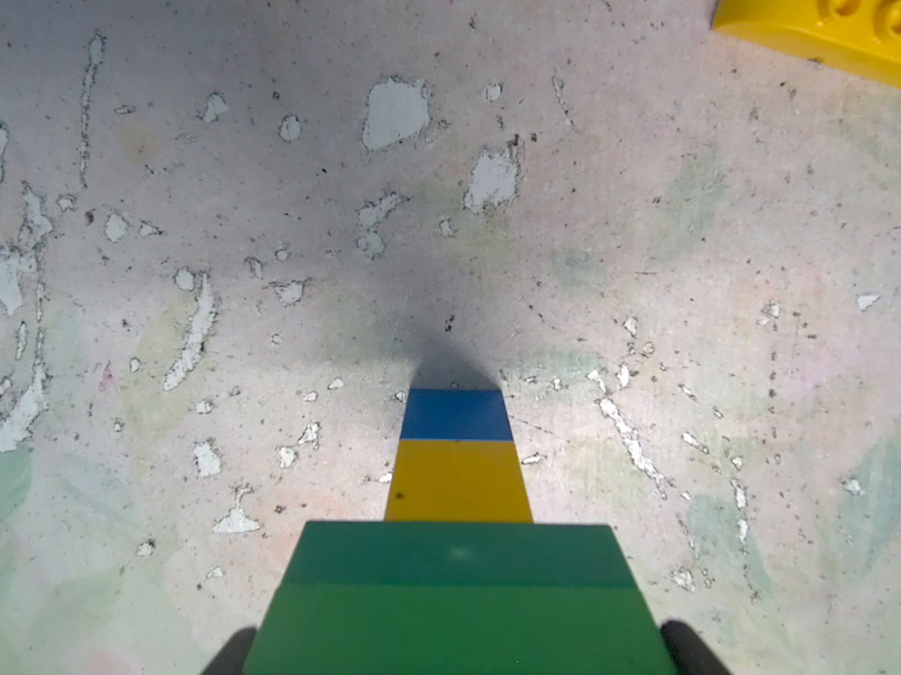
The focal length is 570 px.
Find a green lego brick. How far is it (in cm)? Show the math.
Pixel: (345, 551)
Endpoints: (294, 552), (624, 556)
Size in the image = sqrt((624 - 294)^2 + (556 - 552)^2) = 330 px
Actual size: about 5.0 cm
Distance from the camera = focal length * actual size / size in the image = 570 * 5.0 / 330 = 8.6 cm
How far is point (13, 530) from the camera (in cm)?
20.2
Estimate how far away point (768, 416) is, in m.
0.193
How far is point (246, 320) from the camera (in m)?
0.186
